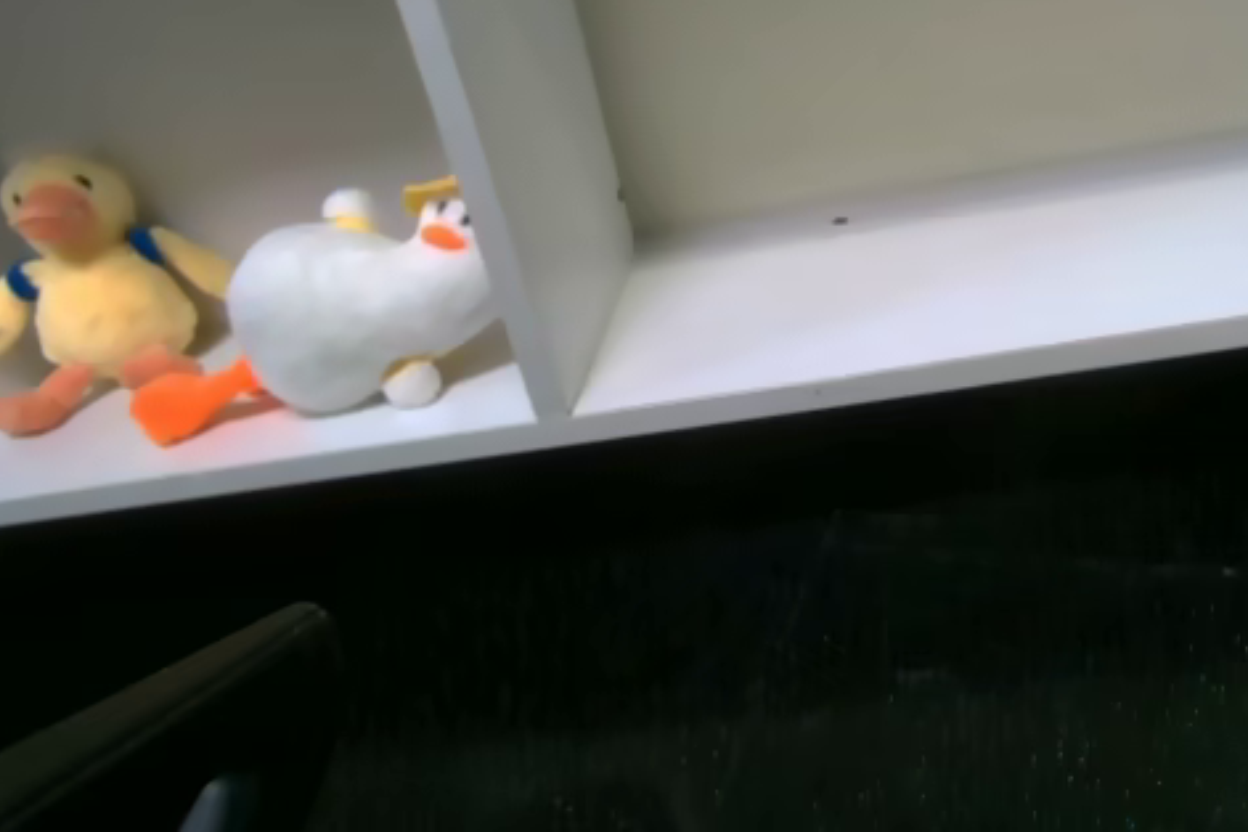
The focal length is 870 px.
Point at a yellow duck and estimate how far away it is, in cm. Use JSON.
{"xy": [99, 287], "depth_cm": 41.3}
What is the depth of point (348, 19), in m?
0.41
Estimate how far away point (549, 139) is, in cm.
34.5
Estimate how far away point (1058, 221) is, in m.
0.40
